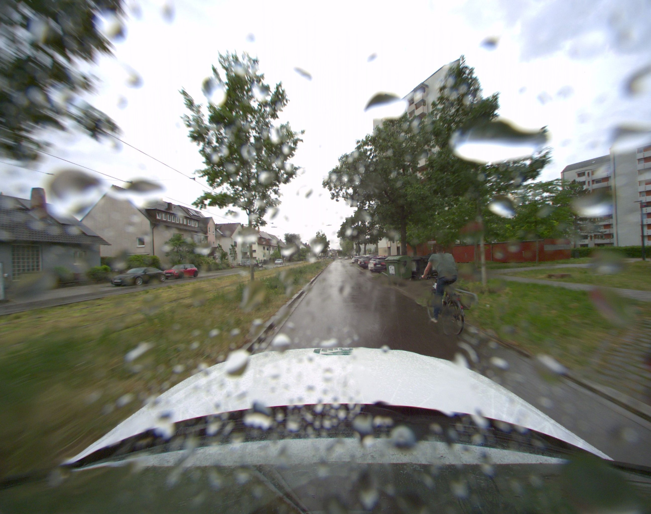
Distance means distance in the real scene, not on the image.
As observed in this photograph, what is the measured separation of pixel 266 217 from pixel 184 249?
34.8m

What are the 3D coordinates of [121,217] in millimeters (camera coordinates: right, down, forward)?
(-27682, -5016, 32323)

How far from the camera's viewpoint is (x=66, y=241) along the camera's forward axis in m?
21.7

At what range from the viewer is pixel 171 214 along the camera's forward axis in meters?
37.2

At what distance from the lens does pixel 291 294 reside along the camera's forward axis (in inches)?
351

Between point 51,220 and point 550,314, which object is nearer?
point 550,314

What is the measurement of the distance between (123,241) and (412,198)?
36929 mm

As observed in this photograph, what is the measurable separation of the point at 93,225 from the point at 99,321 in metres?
36.1

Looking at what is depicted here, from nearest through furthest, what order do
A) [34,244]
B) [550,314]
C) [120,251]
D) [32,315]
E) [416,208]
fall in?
[550,314] → [32,315] → [416,208] → [34,244] → [120,251]

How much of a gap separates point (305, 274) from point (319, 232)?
2654 cm

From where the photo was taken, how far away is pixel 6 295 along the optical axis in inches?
467

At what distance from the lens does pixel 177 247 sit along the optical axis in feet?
110

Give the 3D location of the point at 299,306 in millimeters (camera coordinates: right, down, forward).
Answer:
(-964, 1569, 7601)

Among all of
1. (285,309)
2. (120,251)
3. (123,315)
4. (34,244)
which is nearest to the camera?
(285,309)

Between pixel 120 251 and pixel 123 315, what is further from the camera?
pixel 120 251

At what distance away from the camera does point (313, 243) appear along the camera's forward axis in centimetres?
4213

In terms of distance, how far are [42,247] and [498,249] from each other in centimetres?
4357

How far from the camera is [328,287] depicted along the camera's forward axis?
481 inches

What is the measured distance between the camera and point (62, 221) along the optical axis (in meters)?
23.5

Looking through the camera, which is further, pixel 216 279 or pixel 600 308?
pixel 216 279

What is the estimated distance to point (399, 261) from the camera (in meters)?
12.7

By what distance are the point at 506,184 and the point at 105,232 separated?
43.2 metres

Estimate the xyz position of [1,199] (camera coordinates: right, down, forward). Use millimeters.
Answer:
(-28117, -4754, 20842)
